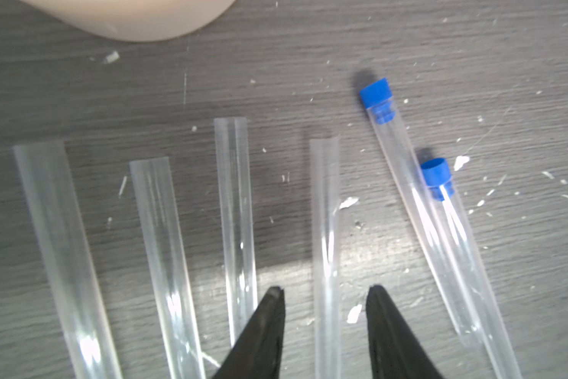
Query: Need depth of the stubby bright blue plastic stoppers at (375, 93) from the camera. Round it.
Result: Approximately 14 centimetres
